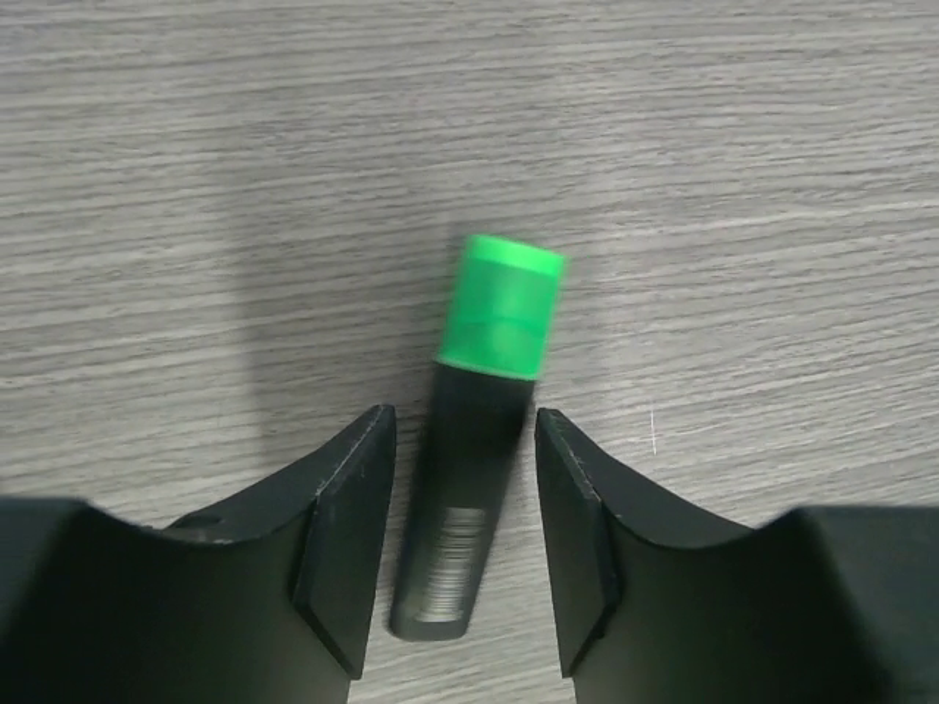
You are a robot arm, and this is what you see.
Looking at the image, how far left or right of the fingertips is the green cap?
The TCP must translate sideways to align with the green cap, by 1.0 cm right.
